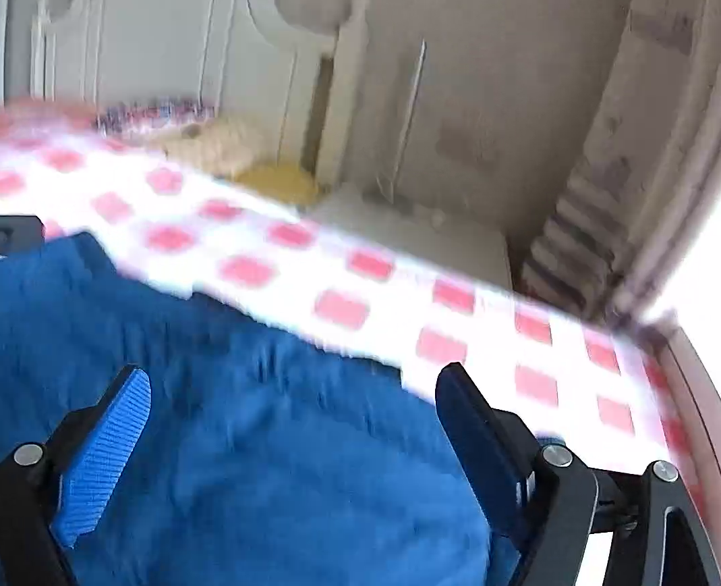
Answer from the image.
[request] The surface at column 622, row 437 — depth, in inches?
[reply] 14.8 in.
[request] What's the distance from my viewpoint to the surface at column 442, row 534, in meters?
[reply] 0.201 m.
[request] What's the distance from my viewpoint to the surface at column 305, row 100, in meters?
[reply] 1.163 m.
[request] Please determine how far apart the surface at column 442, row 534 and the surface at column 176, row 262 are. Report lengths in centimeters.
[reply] 39.7 cm.
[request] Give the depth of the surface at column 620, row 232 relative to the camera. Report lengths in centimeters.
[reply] 78.5 cm.
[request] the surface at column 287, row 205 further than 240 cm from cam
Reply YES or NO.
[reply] NO.
